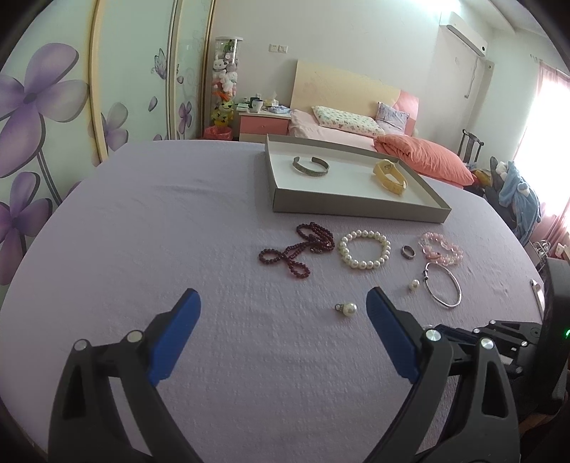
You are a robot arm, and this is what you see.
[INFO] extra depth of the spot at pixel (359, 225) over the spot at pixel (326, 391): 153 millimeters
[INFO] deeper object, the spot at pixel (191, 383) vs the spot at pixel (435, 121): The spot at pixel (435, 121)
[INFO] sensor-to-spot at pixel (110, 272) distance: 170 millimeters
